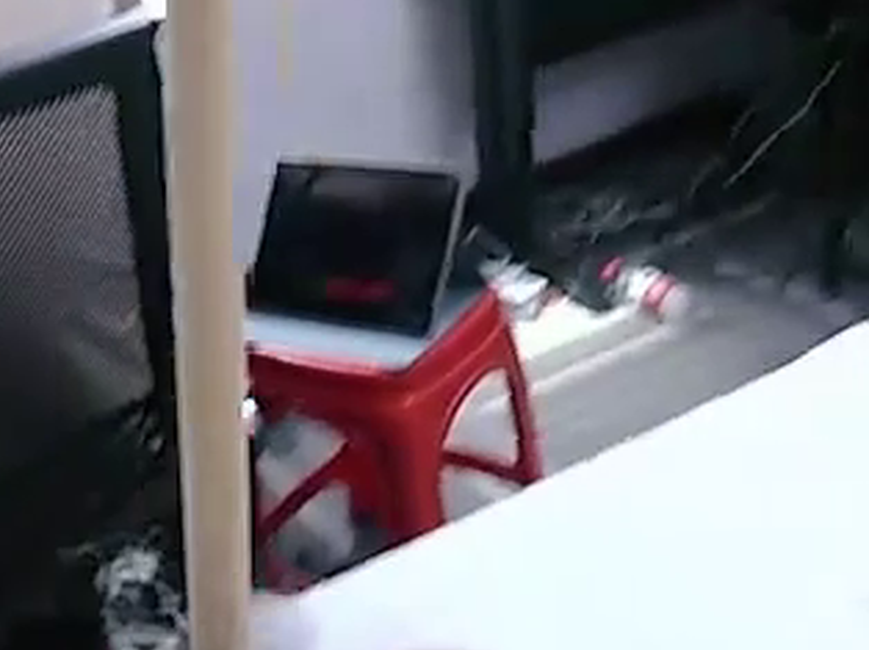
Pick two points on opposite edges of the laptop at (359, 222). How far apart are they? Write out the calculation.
Real size: about 17.4 cm
Edge pixels: (343, 325), (368, 166)
Size in pixels = sqrt((368 - 343)^2 + (325 - 166)^2) = 161 px
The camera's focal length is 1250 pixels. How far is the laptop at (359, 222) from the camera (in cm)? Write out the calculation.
Depth = focal length * real size / size in pixels = 1250 * 17.4 / 161 = 135.1 cm
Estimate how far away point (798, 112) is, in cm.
218.9
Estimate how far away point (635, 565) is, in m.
0.557
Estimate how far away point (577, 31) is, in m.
2.166
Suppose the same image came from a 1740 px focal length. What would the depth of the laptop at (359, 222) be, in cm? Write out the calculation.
Depth = focal length * real size / size in pixels = 1740 * 17.4 / 161 = 188.0 cm
